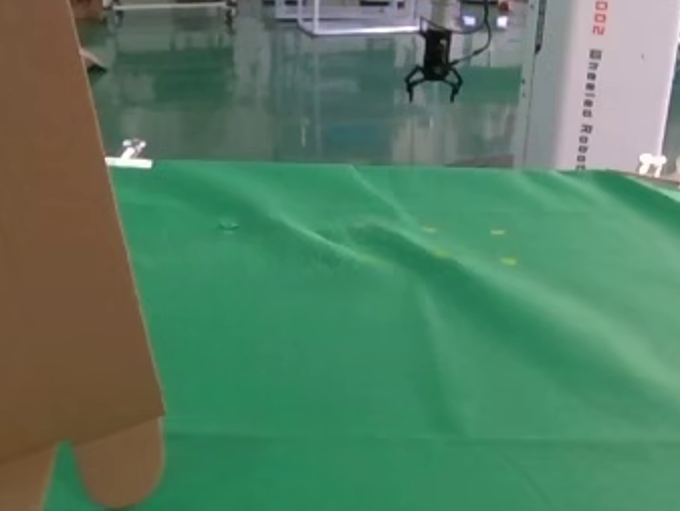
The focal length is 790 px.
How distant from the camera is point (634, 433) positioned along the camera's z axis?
0.441m

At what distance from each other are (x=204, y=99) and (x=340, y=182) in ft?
6.363

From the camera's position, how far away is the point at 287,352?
49.4 cm

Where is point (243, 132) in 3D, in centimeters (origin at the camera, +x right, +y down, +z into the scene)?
(-28.8, -36.6, 232.4)

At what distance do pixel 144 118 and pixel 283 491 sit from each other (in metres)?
2.153

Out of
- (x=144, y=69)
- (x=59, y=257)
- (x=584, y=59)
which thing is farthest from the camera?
(x=144, y=69)

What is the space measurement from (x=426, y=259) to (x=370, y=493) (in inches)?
9.63

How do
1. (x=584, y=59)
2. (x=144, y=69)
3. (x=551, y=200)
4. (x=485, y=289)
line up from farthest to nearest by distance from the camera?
(x=144, y=69)
(x=584, y=59)
(x=551, y=200)
(x=485, y=289)

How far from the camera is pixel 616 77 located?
1.285 m

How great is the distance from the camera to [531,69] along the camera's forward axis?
4.691ft

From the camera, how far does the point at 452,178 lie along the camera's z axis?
754 mm

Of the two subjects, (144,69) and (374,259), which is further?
(144,69)

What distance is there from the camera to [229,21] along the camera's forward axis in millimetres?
3300

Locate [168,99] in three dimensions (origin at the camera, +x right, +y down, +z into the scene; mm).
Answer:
(-563, -511, 2552)

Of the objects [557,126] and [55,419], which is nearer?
[55,419]

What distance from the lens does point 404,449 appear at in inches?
16.54

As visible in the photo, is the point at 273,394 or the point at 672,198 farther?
the point at 672,198

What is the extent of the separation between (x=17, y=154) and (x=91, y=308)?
0.082 metres

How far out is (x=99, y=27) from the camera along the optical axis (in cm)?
322.7

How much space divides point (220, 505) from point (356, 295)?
0.690 ft

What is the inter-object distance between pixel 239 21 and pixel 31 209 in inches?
128.46

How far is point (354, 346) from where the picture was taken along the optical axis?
19.73 inches

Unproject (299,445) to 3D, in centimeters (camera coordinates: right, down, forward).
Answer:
(-2.2, 9.9, 41.9)
